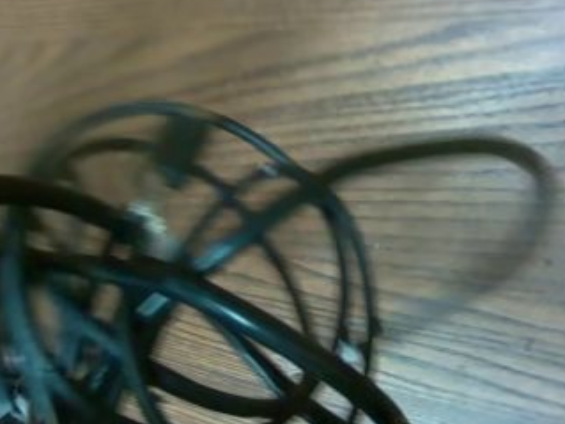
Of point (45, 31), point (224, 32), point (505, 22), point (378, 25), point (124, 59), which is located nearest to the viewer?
point (505, 22)

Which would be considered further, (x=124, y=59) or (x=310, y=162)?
(x=124, y=59)

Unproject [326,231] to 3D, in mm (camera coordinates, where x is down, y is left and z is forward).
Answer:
(10, -22, 302)

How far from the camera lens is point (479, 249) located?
27.4cm

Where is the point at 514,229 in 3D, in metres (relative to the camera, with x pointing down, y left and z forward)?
(0.008, -0.102, 0.268)

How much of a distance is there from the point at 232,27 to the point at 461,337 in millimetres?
198

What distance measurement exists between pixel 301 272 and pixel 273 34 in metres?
0.126

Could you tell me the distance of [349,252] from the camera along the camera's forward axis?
29.7 cm

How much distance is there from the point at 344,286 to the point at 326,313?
0.058ft

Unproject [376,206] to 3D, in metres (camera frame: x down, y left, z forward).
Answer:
(-0.002, -0.045, 0.291)

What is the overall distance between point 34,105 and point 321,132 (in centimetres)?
20.5

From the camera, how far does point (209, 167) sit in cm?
32.6

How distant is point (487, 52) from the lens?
268 mm

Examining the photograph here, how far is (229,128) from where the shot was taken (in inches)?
12.60

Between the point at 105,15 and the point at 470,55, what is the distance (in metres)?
0.214

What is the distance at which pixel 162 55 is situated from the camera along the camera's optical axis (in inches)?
13.18

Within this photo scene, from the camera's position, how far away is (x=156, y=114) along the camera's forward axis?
1.110 feet

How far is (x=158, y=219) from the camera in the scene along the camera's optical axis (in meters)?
0.342

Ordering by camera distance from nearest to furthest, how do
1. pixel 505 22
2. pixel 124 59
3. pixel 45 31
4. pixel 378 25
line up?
pixel 505 22 → pixel 378 25 → pixel 124 59 → pixel 45 31

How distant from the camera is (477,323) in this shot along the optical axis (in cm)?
27.6

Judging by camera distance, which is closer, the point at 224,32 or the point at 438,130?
the point at 438,130

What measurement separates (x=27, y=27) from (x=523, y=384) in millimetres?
362

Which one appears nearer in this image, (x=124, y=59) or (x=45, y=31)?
(x=124, y=59)
